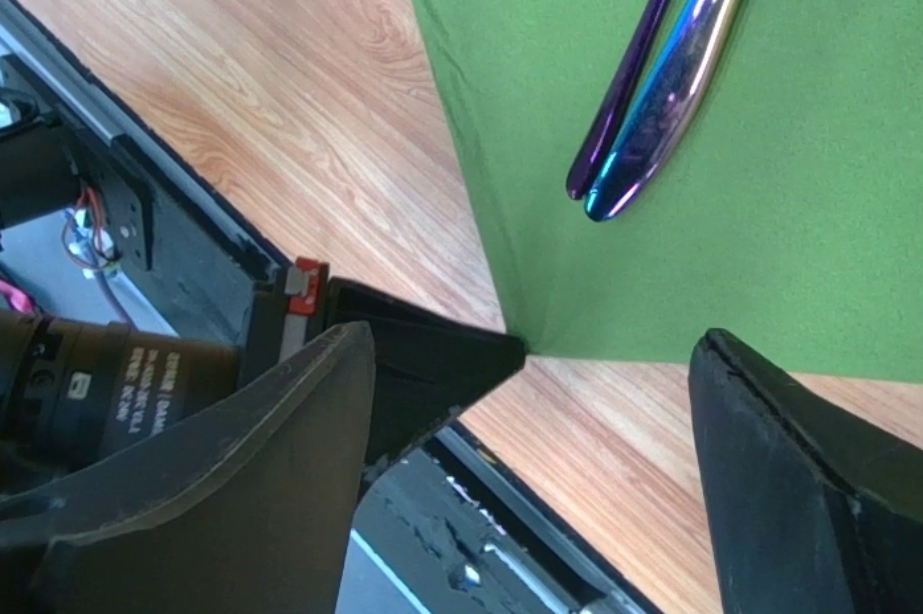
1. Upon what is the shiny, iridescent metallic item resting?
It is resting on the green cloth-like sheet.
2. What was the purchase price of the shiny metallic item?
The photograph cannot reveal its price.
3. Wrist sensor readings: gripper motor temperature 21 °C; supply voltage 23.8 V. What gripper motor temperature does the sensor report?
21 °C
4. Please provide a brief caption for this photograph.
Robot grippers at a wood-grain work surface
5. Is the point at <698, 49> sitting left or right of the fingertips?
right
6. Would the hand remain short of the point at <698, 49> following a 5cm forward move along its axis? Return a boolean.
True
